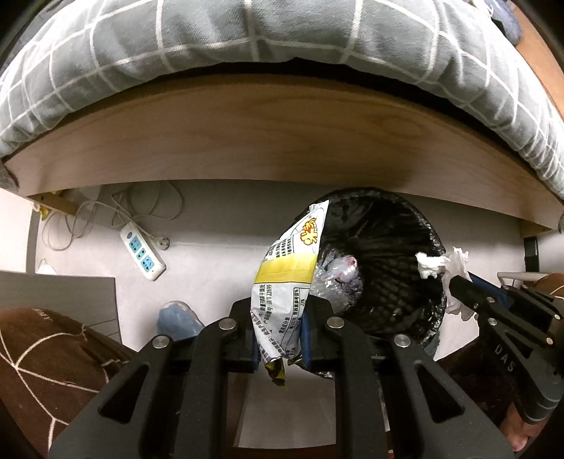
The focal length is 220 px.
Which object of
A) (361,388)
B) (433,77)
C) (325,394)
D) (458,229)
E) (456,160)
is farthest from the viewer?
(458,229)

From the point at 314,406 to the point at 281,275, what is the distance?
0.603 m

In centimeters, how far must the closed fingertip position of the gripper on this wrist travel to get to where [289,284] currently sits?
4.2

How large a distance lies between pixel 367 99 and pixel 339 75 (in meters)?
0.027

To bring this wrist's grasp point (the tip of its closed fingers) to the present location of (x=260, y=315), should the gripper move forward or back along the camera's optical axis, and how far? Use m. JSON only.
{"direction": "back", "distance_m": 0.046}

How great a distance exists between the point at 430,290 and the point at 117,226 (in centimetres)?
76.0

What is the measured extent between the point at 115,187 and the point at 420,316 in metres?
0.824

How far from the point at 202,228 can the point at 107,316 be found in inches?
15.20

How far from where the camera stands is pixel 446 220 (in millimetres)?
552

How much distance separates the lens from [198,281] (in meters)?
0.501

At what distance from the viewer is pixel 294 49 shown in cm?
7.8

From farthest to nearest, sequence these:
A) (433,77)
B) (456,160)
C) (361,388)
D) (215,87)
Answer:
(456,160), (215,87), (433,77), (361,388)

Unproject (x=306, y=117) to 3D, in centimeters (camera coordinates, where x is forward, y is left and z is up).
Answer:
(15.6, -2.1, 9.2)

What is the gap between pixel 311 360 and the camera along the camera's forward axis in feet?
0.206

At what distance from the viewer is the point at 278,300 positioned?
8.7cm

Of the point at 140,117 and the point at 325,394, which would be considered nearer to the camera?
the point at 140,117

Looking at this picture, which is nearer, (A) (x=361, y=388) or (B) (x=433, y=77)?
(A) (x=361, y=388)

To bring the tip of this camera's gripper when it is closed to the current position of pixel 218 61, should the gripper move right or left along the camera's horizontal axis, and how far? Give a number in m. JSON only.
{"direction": "left", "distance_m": 0.032}

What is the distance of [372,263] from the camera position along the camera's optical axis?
17.73 inches

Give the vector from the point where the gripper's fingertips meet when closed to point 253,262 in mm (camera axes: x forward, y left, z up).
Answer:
(383, 62, -37)

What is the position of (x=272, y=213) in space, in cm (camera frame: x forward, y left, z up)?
(53.4, 1.9, 4.7)

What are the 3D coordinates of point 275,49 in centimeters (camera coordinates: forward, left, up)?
(7.8, 0.2, 8.9)

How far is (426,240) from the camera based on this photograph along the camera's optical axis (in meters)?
0.287

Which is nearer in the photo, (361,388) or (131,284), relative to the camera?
(361,388)

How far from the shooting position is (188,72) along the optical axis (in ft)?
0.362

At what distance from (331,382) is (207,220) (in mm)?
547

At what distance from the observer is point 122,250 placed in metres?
0.498
